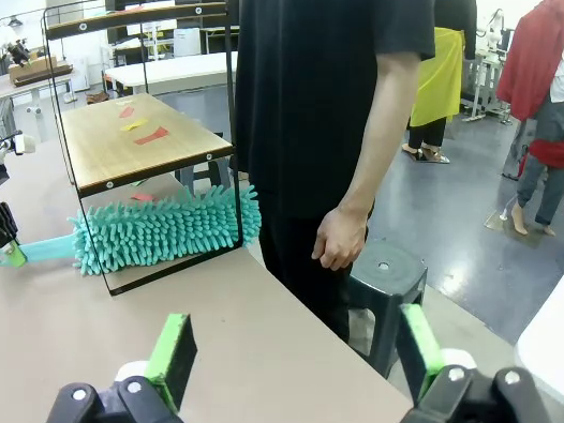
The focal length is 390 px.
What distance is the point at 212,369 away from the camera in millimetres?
386

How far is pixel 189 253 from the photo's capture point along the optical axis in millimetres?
559

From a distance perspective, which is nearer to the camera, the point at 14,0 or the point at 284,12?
the point at 284,12

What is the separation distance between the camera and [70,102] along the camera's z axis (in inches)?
194.90

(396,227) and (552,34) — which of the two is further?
(396,227)

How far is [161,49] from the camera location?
532.7 cm

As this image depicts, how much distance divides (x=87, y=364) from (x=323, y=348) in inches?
10.64

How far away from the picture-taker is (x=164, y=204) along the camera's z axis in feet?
1.83

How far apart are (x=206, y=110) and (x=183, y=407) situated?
410.3 centimetres

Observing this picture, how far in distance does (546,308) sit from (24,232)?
861mm

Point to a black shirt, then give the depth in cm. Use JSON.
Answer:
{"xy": [336, 69], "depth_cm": 56.8}

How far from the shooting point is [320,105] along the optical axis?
60.3cm

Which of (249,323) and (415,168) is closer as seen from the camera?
(249,323)

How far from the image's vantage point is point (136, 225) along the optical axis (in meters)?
0.52

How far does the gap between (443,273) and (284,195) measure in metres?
1.38

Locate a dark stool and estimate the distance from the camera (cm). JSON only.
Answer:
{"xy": [387, 274], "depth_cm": 120.9}

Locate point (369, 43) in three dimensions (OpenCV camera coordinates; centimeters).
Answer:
(13.4, -25.7, 54.4)

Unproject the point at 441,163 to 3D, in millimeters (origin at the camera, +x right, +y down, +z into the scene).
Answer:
(1314, -396, 2994)

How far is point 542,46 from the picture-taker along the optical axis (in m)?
1.58
